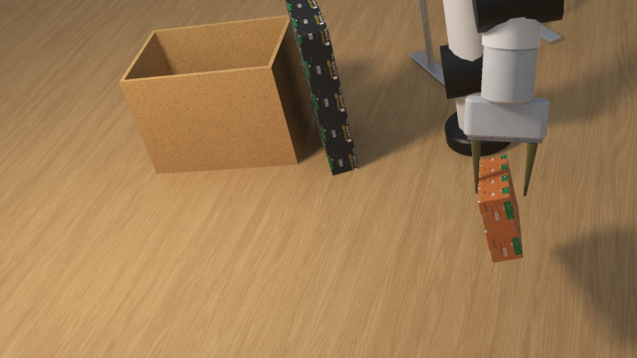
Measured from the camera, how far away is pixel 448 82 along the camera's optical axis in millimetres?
1411

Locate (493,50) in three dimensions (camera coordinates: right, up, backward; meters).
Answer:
(0.222, 0.164, -1.038)

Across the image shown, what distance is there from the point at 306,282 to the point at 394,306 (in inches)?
6.25

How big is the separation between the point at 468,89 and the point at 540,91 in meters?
0.261

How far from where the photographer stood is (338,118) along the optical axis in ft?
4.806

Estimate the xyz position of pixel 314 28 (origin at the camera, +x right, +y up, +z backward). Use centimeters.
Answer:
(-0.7, 25.2, -137.1)

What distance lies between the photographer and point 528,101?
1055 mm

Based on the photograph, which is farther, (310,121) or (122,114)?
(122,114)

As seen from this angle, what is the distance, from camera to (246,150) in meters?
1.586

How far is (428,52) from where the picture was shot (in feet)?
5.659

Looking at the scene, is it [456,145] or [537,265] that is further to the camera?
[456,145]

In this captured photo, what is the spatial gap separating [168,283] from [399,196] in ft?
1.402

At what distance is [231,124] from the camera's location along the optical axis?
155.2 centimetres

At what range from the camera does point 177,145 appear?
160.6cm

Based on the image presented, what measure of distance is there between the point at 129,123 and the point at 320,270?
28.39 inches

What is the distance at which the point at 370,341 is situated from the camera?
1.199 m

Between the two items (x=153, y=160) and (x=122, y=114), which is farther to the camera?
(x=122, y=114)

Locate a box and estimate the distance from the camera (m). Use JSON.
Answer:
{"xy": [499, 209], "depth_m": 1.036}
